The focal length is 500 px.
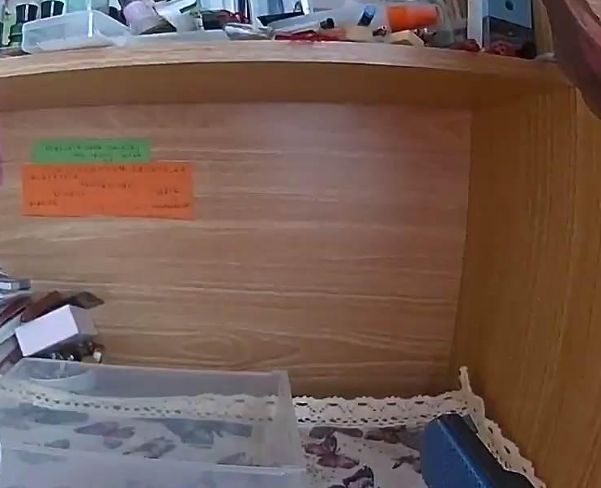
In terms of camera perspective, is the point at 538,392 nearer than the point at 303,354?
Yes

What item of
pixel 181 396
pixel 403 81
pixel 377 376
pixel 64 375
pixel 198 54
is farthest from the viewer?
pixel 377 376

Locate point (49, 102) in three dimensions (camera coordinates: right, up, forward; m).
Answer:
(-0.256, 0.154, 0.459)

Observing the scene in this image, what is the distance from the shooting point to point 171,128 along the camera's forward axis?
52.4 centimetres

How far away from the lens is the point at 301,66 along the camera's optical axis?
1.096 feet

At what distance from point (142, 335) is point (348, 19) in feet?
1.362

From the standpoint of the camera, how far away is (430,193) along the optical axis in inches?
21.90

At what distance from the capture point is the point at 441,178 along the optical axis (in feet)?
1.818

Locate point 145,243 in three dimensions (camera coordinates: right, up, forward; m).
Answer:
(-0.174, 0.002, 0.543)

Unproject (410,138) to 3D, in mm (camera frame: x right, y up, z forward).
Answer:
(126, 118, 545)

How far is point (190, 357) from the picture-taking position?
56.6 centimetres

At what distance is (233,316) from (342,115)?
258 millimetres

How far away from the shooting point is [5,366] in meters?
0.460

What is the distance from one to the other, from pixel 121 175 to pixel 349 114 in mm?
262

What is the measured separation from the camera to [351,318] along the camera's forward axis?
0.574 m

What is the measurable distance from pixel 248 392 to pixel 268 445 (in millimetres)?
59

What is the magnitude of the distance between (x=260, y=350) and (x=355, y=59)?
1.193ft

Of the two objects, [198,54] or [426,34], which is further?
[426,34]

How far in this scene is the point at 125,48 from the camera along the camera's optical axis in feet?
0.999

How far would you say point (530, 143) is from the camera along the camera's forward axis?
1.329 ft

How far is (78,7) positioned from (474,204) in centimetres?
45.7

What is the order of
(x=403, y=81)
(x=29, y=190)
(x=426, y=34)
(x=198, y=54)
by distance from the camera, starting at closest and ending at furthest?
(x=198, y=54)
(x=426, y=34)
(x=403, y=81)
(x=29, y=190)

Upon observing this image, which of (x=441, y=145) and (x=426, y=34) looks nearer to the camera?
(x=426, y=34)
